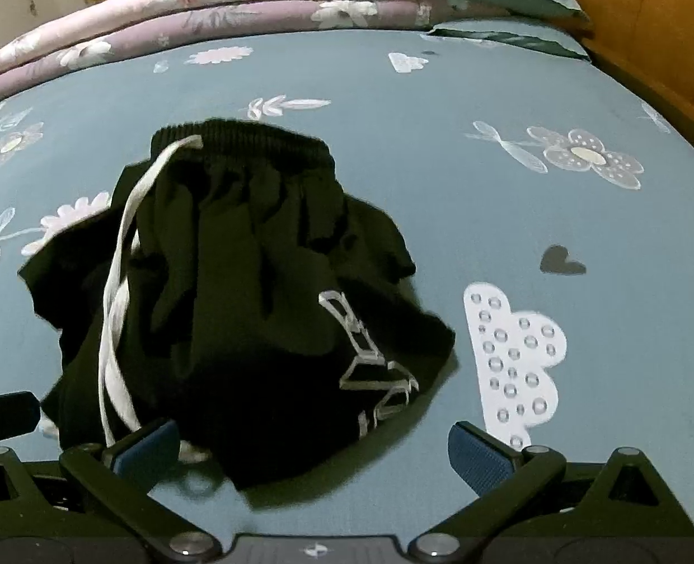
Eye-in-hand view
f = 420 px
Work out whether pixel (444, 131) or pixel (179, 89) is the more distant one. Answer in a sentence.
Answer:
The more distant is pixel (179, 89).
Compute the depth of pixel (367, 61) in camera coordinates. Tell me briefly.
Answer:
Looks like 680 mm.
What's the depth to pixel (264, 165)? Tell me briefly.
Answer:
275 mm.
